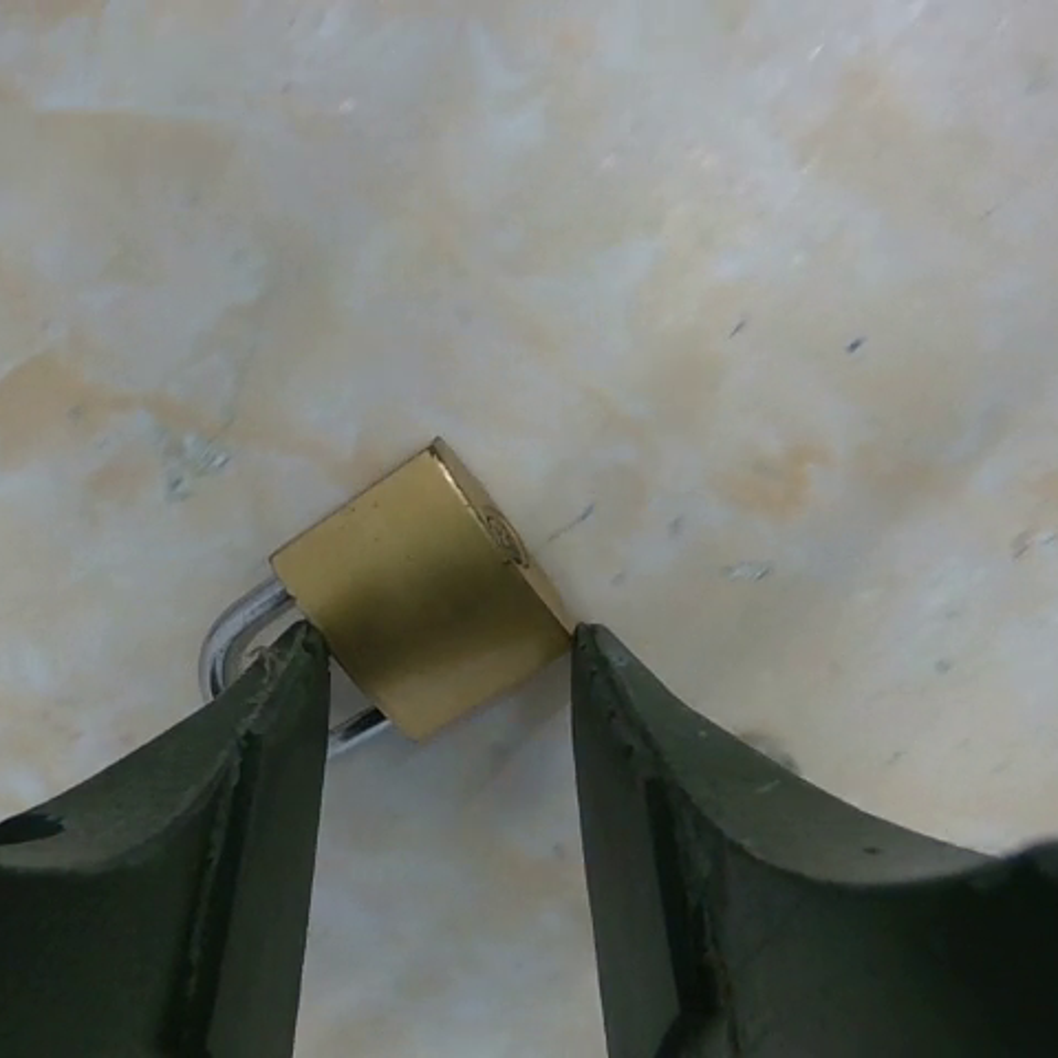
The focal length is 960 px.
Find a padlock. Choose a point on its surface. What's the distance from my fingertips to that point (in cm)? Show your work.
Where the fingertips would meet: pixel (451, 653), depth ≈ 14.9 cm
Padlock: pixel (413, 578), depth ≈ 14.2 cm
Ahead = object depth - fingertip depth = 14.2 - 14.9 = -0.7 cm
Right of the fingertips ≈ -0.6 cm
Down from the fingertips ≈ -1.2 cm
Total distance = sqrt(ahead^2 + right^2 + down^2) = sqrt((-0.7)^2 + (-0.6)^2 + (-1.2)^2) = 1.5 cm
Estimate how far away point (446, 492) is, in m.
0.138
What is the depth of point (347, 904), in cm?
17.1
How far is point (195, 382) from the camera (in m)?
0.144
